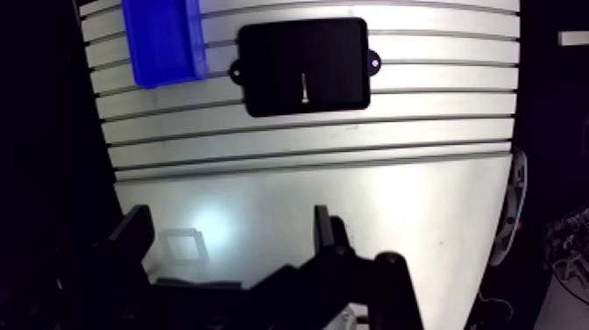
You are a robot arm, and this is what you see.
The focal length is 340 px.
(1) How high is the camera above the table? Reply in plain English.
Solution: The camera is at 21.5 in.
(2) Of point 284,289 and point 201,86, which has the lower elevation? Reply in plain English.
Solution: It's point 201,86.
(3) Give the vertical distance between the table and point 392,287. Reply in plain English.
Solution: It's 18.3 in up.
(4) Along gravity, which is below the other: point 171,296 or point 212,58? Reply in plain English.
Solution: Point 212,58 is lower.
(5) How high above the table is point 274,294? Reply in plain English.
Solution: Its height is 18.6 in.
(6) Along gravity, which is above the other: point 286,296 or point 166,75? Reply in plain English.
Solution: It's point 286,296.
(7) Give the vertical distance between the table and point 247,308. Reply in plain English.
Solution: Its height is 18.9 in.
